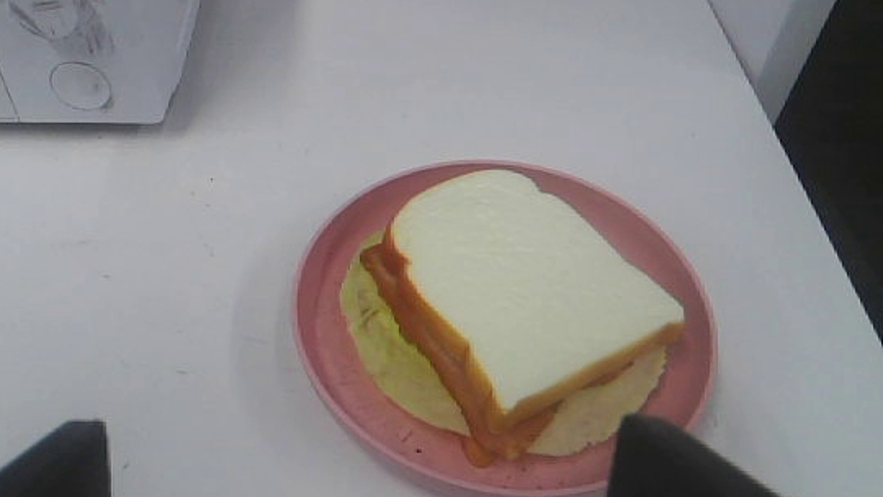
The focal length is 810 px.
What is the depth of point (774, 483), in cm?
38.0
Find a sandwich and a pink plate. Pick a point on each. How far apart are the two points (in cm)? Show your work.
Sandwich: at (535, 327), depth ≈ 37.1 cm
Pink plate: at (427, 450), depth ≈ 38.1 cm
Difference across the image ≈ 7.5 cm
Depth difference = 38.1 - 37.1 = 1.0 cm
Distance = √(difference across the image² + depth difference²) = √(7.5² + 1.0²) = 7.6 cm
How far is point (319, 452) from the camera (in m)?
0.389
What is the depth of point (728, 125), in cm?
54.7
